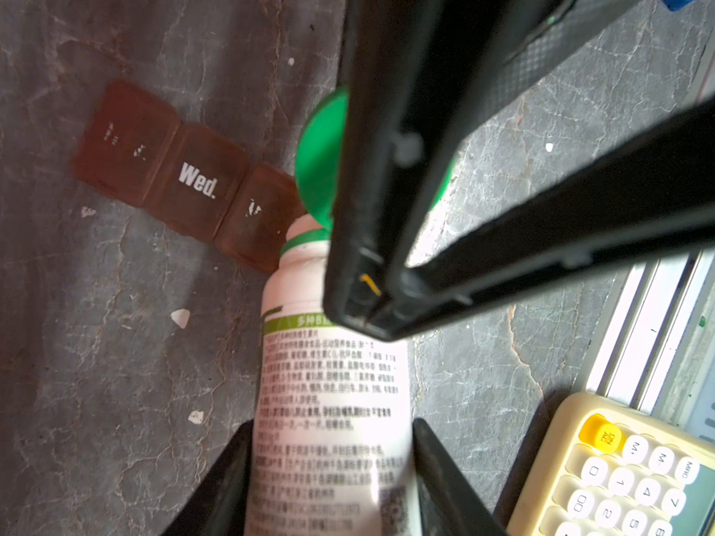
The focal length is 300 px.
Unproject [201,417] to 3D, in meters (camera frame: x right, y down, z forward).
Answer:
(-0.079, 0.071, 0.147)

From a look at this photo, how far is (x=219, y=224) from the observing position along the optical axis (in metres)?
0.120

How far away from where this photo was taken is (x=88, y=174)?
106 millimetres

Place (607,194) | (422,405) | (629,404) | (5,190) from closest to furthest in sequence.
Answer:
(607,194) < (5,190) < (422,405) < (629,404)

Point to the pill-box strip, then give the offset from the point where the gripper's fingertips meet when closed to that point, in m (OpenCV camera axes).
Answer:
(184, 185), offset (-0.060, -0.081, 0.020)

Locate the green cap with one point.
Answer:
[317,157]

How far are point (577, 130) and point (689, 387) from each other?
0.595ft

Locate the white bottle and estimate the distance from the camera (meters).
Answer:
(333, 394), 0.076 meters

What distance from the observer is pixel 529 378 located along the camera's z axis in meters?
0.196

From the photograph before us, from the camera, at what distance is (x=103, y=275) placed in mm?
129

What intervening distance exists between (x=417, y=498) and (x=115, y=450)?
149mm

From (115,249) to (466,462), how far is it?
0.221 m

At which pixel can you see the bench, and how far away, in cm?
(23, 370), 12.4 cm

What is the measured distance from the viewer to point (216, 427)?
0.491 ft

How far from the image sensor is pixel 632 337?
21.2 centimetres

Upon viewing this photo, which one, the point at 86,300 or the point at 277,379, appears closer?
the point at 277,379

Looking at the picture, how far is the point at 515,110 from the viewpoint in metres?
0.174

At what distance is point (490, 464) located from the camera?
19.5 cm

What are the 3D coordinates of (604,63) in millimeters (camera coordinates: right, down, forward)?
(140, -109, 185)

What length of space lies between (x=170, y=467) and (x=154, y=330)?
67 mm

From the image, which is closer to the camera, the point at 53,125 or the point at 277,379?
the point at 277,379
